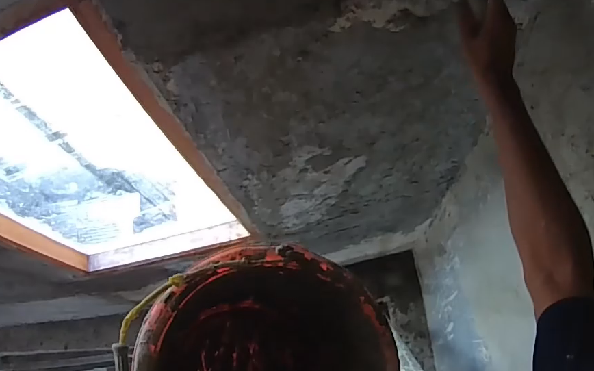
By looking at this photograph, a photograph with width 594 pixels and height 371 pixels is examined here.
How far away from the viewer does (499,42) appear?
449 millimetres

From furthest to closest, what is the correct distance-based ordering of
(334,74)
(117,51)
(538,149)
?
(334,74), (117,51), (538,149)

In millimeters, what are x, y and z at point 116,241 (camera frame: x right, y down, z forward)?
(-664, 209, 1445)

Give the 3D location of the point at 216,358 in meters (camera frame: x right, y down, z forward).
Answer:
(-0.120, 0.250, 0.568)

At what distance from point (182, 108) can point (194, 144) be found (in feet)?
0.452

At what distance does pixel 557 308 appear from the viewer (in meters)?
0.307

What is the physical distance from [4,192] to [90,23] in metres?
0.719

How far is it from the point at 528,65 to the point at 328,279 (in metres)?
0.593

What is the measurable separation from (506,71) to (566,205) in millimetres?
187

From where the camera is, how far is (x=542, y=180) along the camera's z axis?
397 millimetres

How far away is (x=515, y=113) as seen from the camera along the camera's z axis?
1.463ft

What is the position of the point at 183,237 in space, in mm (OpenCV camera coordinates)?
(-429, 197, 1545)

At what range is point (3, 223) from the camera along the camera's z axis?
3.504ft

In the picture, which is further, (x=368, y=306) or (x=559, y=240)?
(x=368, y=306)

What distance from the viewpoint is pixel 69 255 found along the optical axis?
1.350 metres

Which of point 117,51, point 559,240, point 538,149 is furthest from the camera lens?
point 117,51

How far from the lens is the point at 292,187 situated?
1.128 meters

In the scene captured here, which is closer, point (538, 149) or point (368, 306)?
point (538, 149)

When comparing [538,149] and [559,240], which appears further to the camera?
[538,149]

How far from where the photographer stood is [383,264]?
237.8cm

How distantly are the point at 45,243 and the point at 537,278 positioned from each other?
136.1 cm

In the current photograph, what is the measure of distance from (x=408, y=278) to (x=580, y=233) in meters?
2.030

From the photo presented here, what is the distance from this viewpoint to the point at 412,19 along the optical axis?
0.621 m
